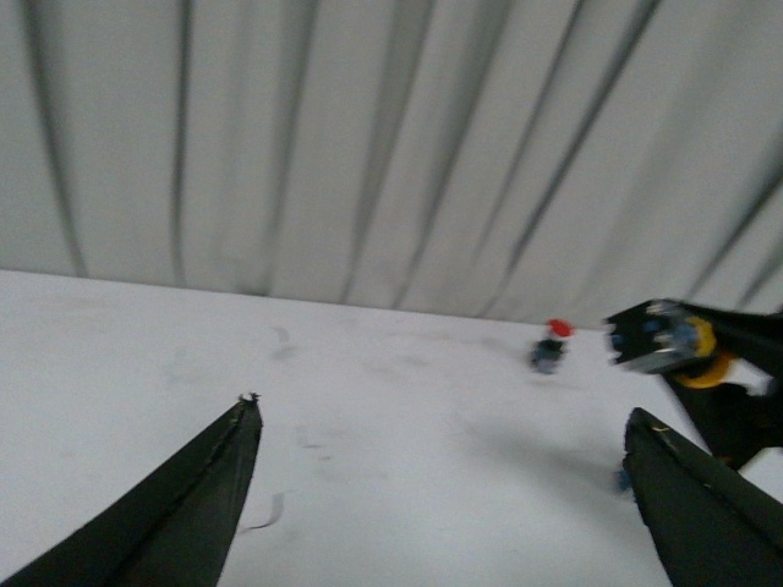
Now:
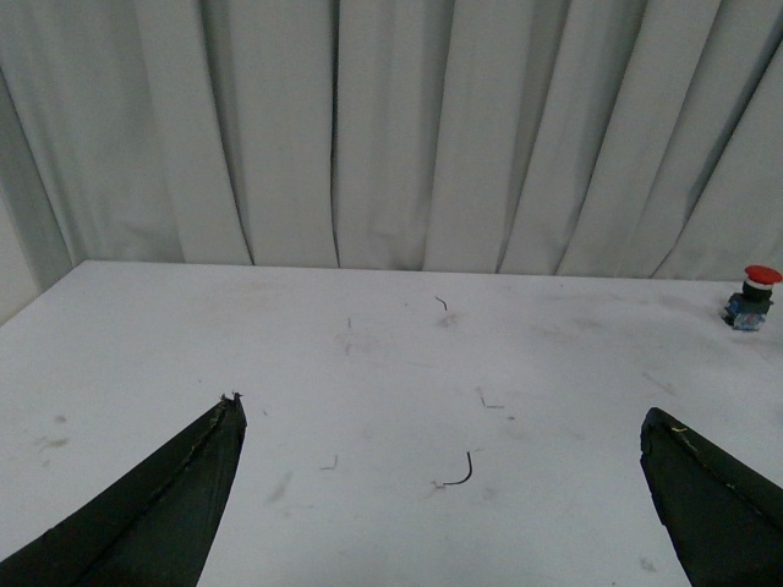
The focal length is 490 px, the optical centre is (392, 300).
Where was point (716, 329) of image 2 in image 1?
[523, 371]
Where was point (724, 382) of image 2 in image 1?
[519, 422]
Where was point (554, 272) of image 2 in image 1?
[395, 307]
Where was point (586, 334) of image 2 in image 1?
[412, 372]
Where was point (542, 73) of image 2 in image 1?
[389, 129]
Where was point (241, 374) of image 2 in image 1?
[48, 407]
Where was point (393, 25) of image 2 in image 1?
[246, 60]
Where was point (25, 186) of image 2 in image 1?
out of view
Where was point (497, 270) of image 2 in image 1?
[342, 302]
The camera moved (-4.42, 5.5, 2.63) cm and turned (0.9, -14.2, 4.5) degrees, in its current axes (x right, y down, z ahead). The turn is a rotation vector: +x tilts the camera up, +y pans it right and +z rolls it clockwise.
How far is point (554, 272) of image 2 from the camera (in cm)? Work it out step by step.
In image 1: (395, 307)
Lens distortion: small
Corrected for the turn = (395, 307) rotated by (-0.9, 14.2, -4.5) degrees = (520, 310)
Disparity in y = 310 − 272 = 38 px
Pixels from centre = 310 − 300 = 10 px
Depth = (focal length × move down − pixels from centre × move ahead) ÷ disparity = (490 × 5.5 − 10 × 2.63) ÷ 38 = (2695 − 26.3) ÷ 38 = 2668.7 ÷ 38 = 70.2 cm
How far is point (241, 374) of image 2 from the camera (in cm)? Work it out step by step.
In image 1: (48, 407)
Lens distortion: small
Corrected for the turn = (48, 407) rotated by (-0.9, 14.2, -4.5) degrees = (212, 421)
Disparity in y = 421 − 374 = 47 px
Pixels from centre = 421 − 300 = 121 px
Depth = (focal length × move down − pixels from centre × move ahead) ÷ disparity = (490 × 5.5 − 121 × 2.63) ÷ 47 = (2695 − 318.23) ÷ 47 = 2376.77 ÷ 47 = 50.6 cm
